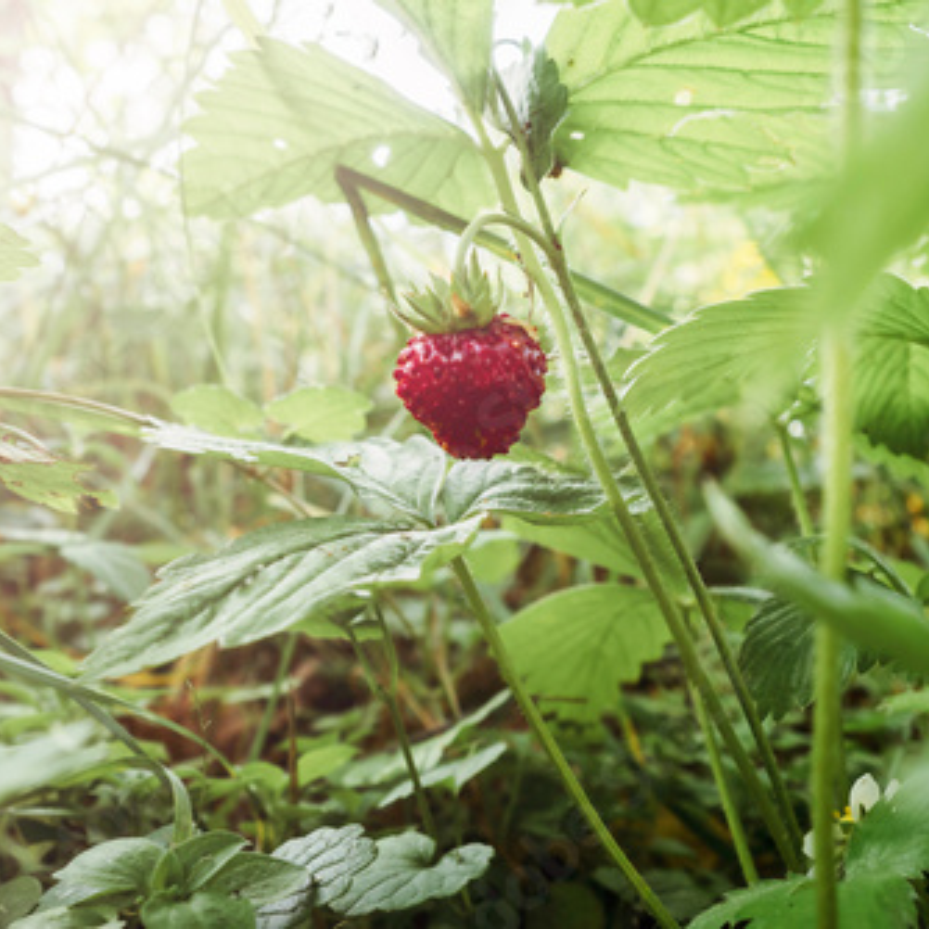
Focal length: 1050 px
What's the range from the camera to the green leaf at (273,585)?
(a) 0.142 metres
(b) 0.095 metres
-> (b) 0.095 metres
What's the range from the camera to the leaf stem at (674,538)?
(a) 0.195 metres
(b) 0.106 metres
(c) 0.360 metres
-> (b) 0.106 metres
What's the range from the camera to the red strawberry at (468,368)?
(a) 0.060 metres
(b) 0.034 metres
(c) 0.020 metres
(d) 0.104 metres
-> (d) 0.104 metres
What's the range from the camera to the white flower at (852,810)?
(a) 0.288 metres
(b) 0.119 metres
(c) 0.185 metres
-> (b) 0.119 metres
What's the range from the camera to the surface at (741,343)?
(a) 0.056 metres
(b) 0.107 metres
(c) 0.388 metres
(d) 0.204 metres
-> (b) 0.107 metres
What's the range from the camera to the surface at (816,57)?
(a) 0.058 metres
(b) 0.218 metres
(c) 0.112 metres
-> (c) 0.112 metres
